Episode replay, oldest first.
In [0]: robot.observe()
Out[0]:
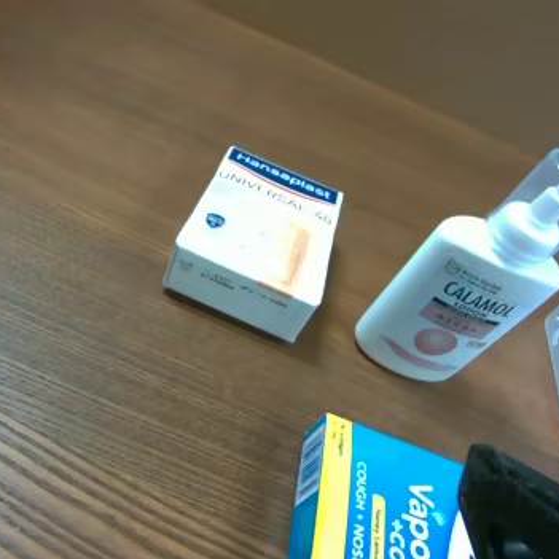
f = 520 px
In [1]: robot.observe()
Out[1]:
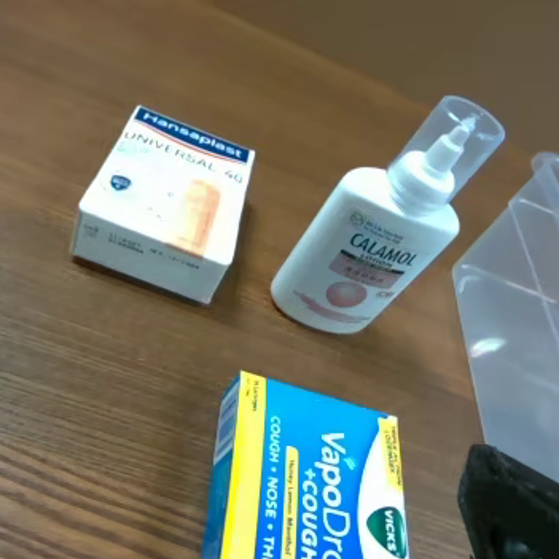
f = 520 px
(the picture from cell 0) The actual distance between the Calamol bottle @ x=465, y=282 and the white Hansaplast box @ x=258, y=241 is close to 103 millimetres.
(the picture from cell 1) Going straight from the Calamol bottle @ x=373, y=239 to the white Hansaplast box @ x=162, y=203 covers 106 millimetres.
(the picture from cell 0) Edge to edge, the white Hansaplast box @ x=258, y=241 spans 79 millimetres.
